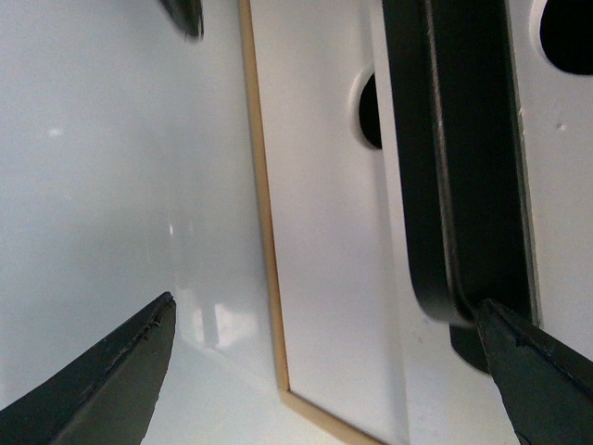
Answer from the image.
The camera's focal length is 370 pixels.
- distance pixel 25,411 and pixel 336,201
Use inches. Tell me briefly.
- Around 5.6 inches.
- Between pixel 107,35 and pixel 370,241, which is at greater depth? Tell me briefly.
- Pixel 107,35, I'd say.
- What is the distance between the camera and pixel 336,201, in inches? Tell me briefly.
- 7.1 inches.
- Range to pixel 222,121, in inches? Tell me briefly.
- Roughly 9.5 inches.
